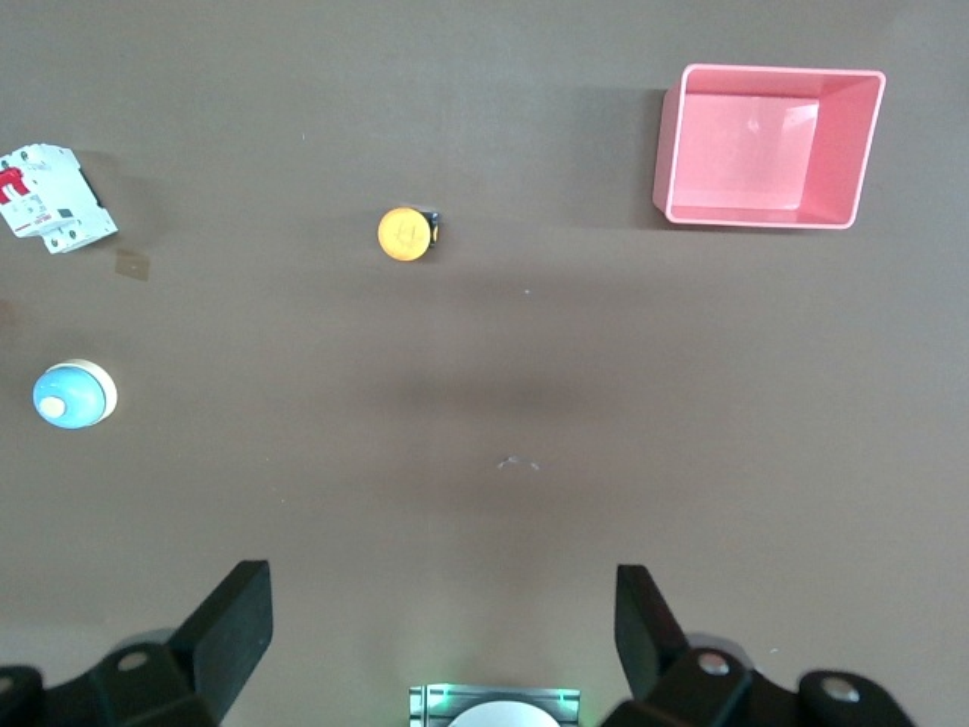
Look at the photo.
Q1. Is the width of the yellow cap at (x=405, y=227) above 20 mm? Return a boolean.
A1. true

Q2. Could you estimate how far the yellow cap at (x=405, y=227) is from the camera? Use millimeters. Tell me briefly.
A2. 435 mm, roughly.

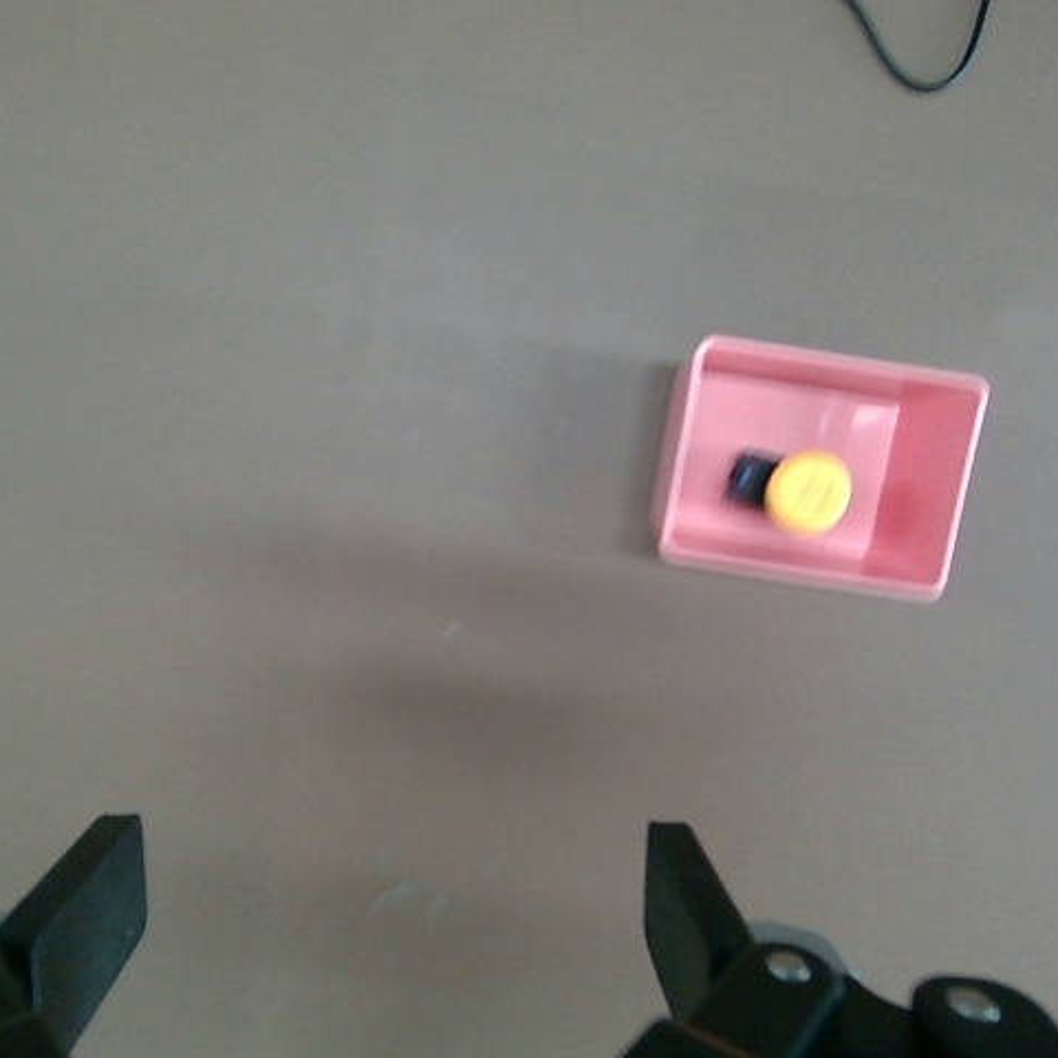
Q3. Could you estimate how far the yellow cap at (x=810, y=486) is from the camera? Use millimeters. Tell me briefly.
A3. 407 mm, roughly.

